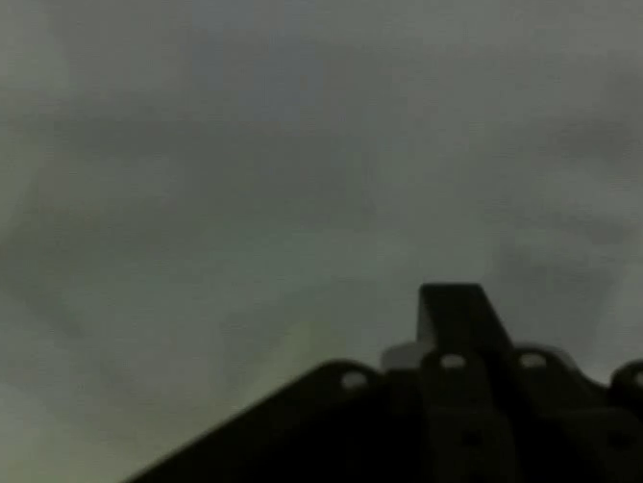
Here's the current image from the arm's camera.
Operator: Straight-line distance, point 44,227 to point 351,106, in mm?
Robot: 106 mm
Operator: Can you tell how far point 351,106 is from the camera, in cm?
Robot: 22.8 cm
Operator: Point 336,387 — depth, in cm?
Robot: 11.7 cm
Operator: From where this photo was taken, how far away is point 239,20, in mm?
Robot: 209 mm
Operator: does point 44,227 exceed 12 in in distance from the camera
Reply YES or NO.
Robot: NO
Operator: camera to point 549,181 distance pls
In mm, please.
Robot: 258 mm
